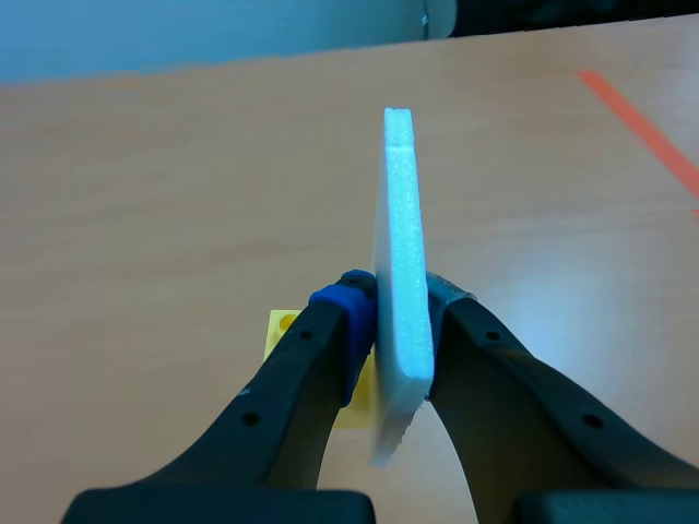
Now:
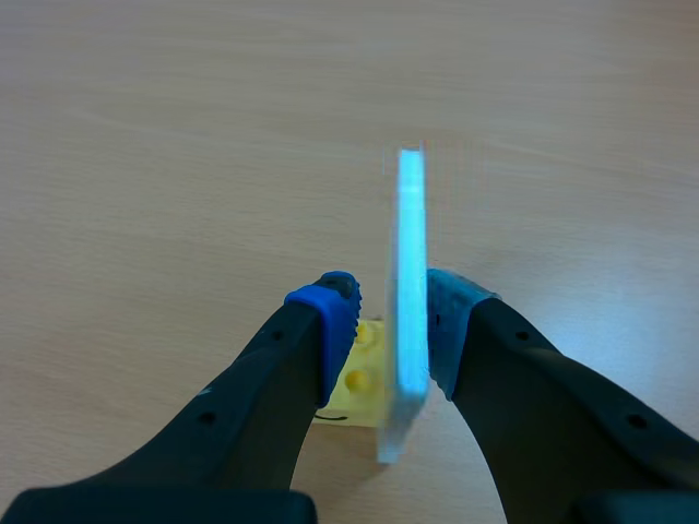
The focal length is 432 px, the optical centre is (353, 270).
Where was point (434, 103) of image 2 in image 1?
[255, 210]
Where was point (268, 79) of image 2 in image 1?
[112, 220]
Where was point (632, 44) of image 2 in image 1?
[417, 116]
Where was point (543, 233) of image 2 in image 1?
hidden
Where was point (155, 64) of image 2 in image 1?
[8, 230]
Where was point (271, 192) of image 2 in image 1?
[121, 329]
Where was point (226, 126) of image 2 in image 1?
[78, 275]
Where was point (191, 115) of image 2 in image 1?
[45, 271]
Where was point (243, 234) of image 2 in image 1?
[99, 374]
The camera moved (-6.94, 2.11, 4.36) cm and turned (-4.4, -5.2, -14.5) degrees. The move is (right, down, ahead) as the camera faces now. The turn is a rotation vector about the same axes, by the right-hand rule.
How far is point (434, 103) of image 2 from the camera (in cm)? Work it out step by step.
Same point in image 1: (255, 210)
Lens distortion: small
Corrected for the turn = (255, 210) rotated by (4.4, 5.2, 14.5) degrees = (316, 159)
Parallax in x = 316 - 434 = -118 px
Pixels from centre = 316 - 353 = -37 px
Depth = (focal length · move right - pixels from centre · move ahead) / parallax = (432 · (-6.94) - (-37) · 4.36) / (-118) = (-2998.08 - (-161.32)) / (-118) = -2836.76 / (-118) = 24.0 cm
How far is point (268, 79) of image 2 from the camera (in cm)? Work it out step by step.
Same point in image 1: (112, 220)
Lens distortion: small
Corrected for the turn = (112, 220) rotated by (4.4, 5.2, 14.5) degrees = (181, 137)
Parallax in x = 181 - 268 = -87 px
Pixels from centre = 181 - 353 = -172 px
Depth = (focal length · move right - pixels from centre · move ahead) / parallax = (432 · (-6.94) - (-172) · 4.36) / (-87) = (-2998.08 - (-749.92)) / (-87) = -2248.16 / (-87) = 25.8 cm
